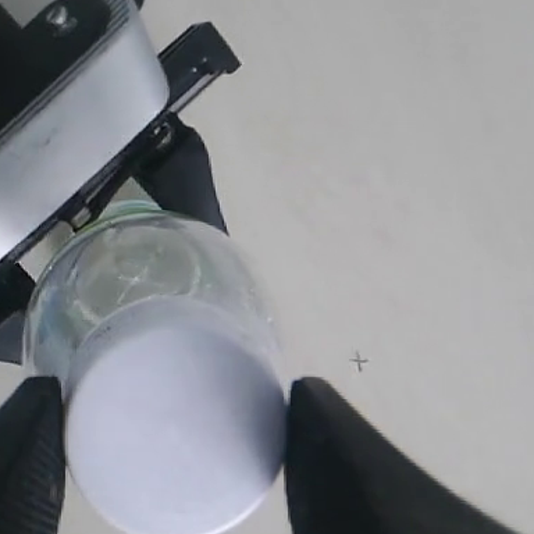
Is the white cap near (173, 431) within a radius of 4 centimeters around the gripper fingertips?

Yep.

